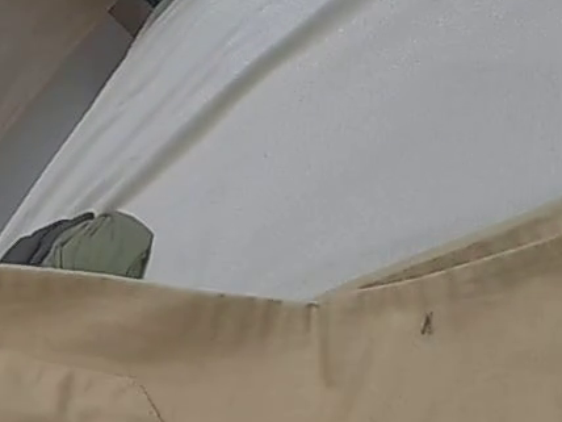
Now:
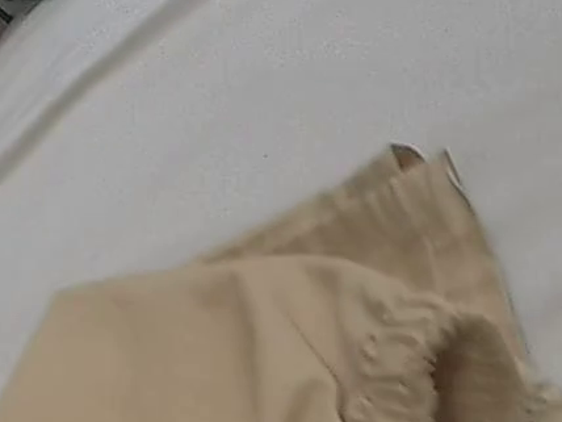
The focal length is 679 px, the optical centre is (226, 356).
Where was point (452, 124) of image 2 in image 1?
out of view
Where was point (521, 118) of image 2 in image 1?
out of view
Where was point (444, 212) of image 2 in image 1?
out of view
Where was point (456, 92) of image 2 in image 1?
out of view
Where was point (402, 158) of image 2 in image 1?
out of view
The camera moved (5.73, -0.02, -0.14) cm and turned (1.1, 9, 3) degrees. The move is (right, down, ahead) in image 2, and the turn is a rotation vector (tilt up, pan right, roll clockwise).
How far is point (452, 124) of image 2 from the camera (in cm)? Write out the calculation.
Same point in image 1: out of view, so can't triangulate
Depth ~ 25.4 cm
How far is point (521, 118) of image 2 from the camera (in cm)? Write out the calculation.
Same point in image 1: out of view, so can't triangulate
Depth ~ 23.0 cm
